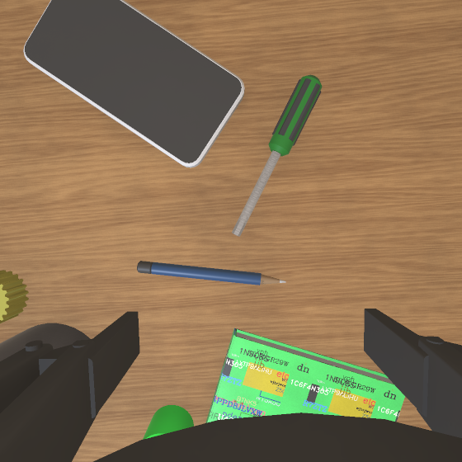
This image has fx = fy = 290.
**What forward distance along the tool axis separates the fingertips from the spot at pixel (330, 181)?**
9 cm.

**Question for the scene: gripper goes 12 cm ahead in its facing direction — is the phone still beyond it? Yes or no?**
No.

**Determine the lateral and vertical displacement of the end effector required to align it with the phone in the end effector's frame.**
8 cm to the left, 15 cm up.

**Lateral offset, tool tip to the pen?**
3 cm to the left.

